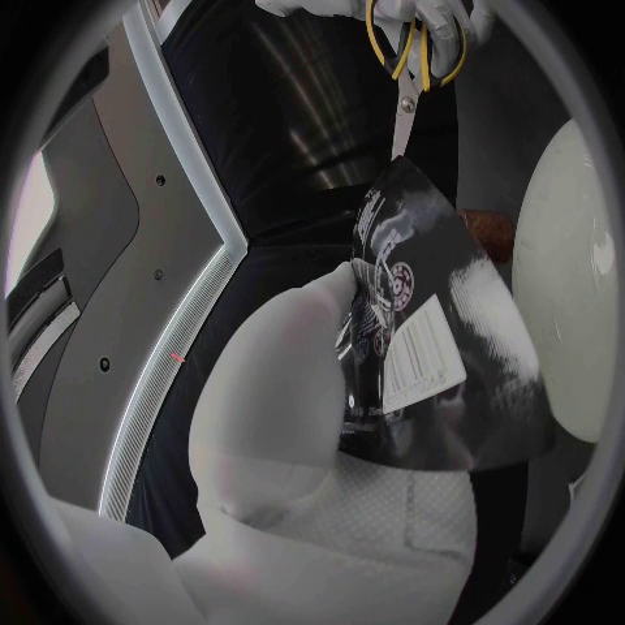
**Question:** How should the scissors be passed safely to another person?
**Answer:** Close the blades and offer the handles first, keeping the tip pointed away from the other person.

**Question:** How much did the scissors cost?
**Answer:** The photo can't tell you what the scissors cost.

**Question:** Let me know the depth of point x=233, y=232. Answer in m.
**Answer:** ~1.60 m

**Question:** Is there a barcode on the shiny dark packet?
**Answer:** Yes, there is.

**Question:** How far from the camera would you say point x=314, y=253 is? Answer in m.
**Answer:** ~1.25 m

